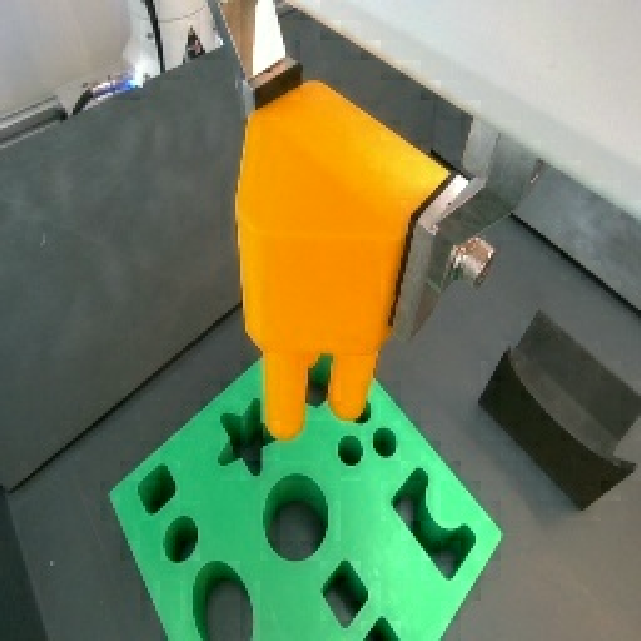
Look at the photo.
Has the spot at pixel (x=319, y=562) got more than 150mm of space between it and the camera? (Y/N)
Y
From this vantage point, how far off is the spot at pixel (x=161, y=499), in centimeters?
35.4cm
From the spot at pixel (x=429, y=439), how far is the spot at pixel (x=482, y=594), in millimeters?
112mm
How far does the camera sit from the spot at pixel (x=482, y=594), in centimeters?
33.6cm
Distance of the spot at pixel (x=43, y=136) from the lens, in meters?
0.338m
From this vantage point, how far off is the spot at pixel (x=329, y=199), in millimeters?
113mm
